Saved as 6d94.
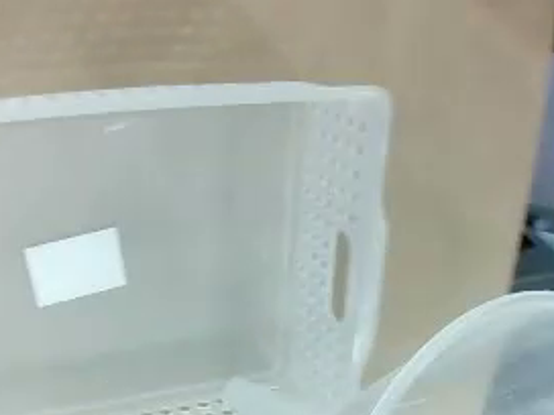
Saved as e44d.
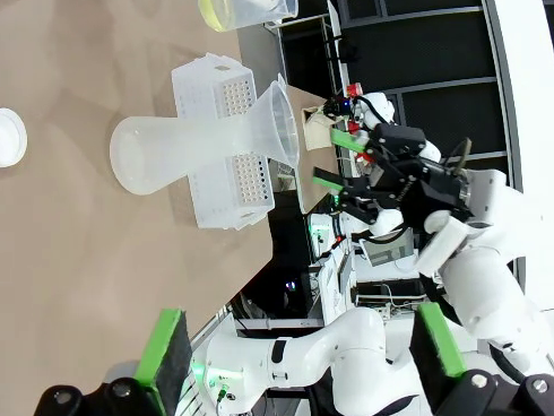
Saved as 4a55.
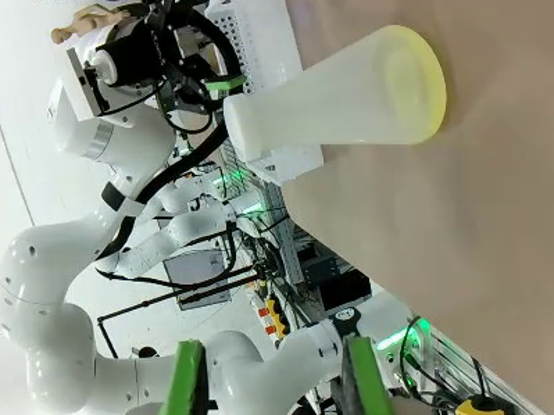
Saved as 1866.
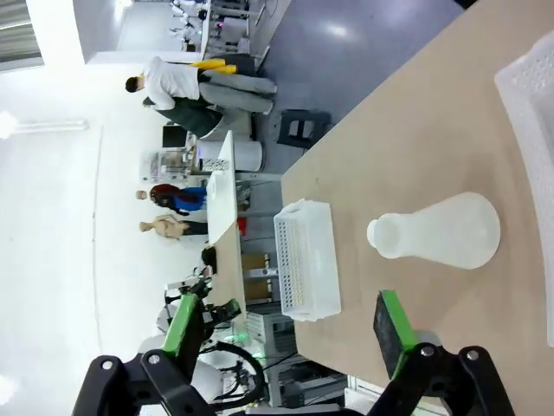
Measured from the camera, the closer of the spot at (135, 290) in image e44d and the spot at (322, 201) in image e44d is the spot at (135, 290) in image e44d.
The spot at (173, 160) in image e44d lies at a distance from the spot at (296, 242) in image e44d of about 143.1 cm.
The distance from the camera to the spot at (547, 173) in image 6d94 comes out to 176.7 cm.
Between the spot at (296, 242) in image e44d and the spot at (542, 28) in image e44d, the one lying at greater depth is the spot at (542, 28) in image e44d.
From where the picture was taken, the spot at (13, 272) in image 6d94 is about 37.7 cm away.
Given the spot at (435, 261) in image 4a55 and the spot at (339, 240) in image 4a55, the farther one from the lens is the spot at (339, 240) in image 4a55.
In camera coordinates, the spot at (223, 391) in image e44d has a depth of 84.2 cm.
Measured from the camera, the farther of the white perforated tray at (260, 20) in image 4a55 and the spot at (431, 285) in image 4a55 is the white perforated tray at (260, 20) in image 4a55.
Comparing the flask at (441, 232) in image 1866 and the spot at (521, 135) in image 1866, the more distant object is the flask at (441, 232) in image 1866.
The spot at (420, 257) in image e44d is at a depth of 42.6 cm.
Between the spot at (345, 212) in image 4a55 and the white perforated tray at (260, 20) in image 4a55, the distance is 29.3 cm.
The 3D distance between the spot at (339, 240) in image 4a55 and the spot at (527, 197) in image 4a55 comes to 45.2 cm.
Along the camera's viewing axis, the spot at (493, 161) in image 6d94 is 47.8 cm out.
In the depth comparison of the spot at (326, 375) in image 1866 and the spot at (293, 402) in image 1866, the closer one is the spot at (293, 402) in image 1866.
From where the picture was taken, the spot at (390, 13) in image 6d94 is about 41.3 cm away.
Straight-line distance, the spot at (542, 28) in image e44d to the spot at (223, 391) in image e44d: 458.0 cm.
